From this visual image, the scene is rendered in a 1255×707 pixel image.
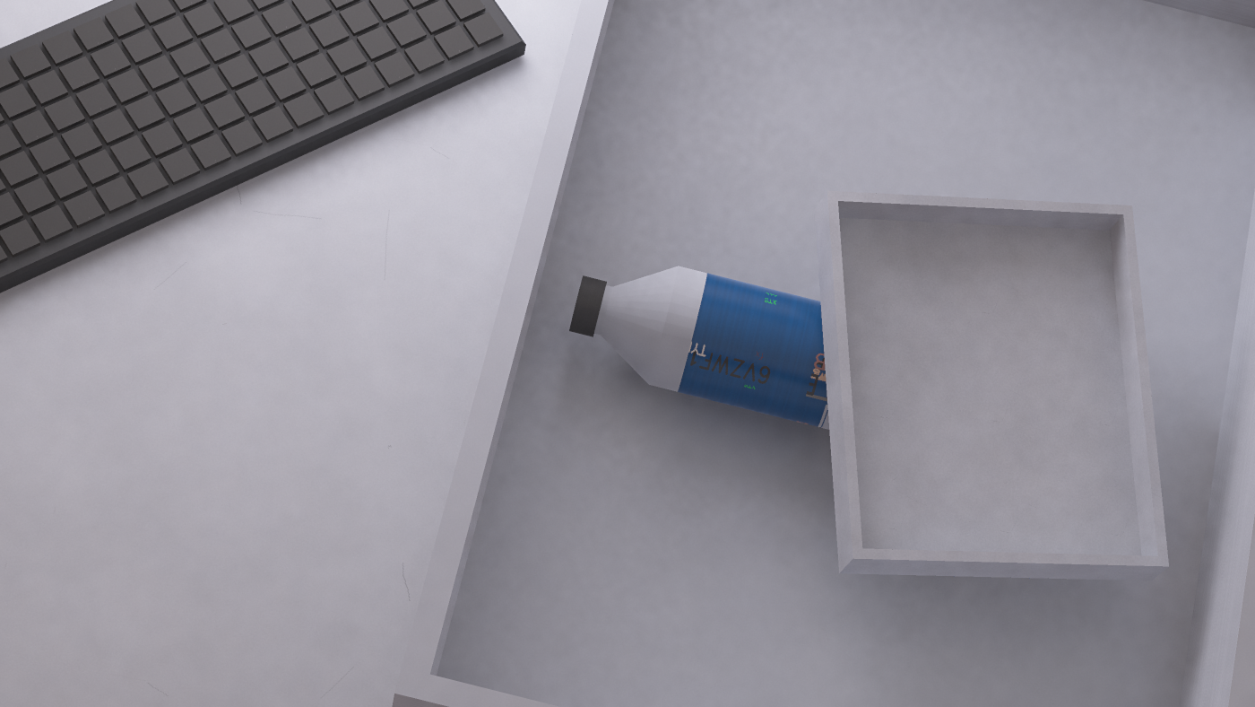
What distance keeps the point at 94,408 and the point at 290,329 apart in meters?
0.112

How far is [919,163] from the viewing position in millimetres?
2001

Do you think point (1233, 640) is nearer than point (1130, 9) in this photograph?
Yes

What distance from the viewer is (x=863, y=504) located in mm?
1828

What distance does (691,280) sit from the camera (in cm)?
187.3

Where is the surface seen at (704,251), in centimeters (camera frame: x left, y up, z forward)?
(-4.1, 5.5, 195.5)

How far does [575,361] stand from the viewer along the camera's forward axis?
191.1 centimetres

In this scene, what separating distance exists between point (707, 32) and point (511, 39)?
0.114m

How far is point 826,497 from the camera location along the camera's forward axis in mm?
1890

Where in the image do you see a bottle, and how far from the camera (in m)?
(714, 339), 1.860 m

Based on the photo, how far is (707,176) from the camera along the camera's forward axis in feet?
6.493

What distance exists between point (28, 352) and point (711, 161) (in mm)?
387

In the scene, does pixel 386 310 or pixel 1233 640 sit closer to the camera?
pixel 1233 640

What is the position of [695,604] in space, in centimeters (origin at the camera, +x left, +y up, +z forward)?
(-3.5, -12.8, 185.0)

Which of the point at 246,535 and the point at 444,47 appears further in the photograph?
the point at 444,47

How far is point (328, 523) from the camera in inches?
72.81

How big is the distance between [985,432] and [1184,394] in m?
0.149

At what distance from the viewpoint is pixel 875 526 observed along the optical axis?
71.86 inches
